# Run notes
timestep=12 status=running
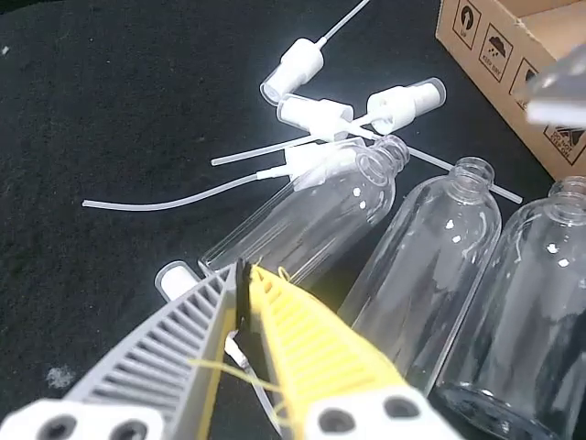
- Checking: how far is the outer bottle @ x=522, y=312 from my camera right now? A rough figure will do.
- 16 centimetres
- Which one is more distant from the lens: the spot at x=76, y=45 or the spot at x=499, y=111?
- the spot at x=76, y=45
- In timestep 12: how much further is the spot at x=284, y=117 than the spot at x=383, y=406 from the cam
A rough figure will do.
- 19 centimetres
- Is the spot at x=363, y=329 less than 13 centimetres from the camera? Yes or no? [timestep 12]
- no
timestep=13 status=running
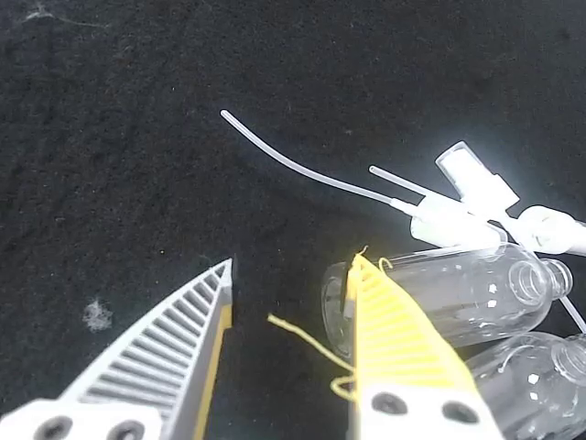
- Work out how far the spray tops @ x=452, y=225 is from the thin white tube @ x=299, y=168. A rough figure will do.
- 8 centimetres
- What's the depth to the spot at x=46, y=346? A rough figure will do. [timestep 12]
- 20 centimetres
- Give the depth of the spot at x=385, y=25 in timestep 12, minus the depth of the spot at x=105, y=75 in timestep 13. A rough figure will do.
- 9 centimetres
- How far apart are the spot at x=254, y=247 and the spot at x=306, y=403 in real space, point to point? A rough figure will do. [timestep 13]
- 7 centimetres
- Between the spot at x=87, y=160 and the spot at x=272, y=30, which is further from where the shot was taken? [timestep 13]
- the spot at x=272, y=30
